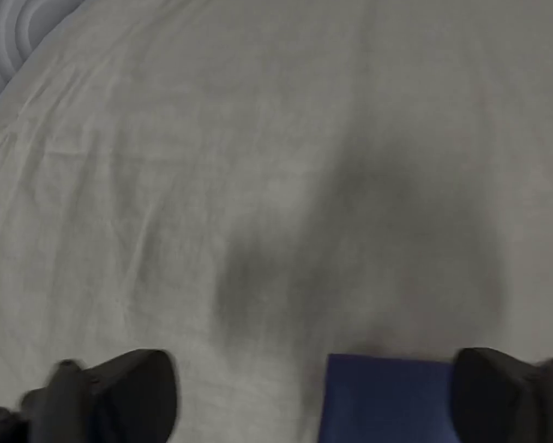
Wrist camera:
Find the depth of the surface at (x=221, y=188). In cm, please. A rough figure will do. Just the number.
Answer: 19
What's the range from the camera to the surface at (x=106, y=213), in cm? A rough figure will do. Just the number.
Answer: 21
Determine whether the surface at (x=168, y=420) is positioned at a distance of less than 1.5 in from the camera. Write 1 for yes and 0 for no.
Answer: 0
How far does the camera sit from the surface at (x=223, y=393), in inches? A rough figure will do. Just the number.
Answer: 6
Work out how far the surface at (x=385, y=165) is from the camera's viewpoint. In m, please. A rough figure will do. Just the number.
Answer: 0.17
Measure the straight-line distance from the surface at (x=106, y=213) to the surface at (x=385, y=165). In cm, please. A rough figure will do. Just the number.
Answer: 20
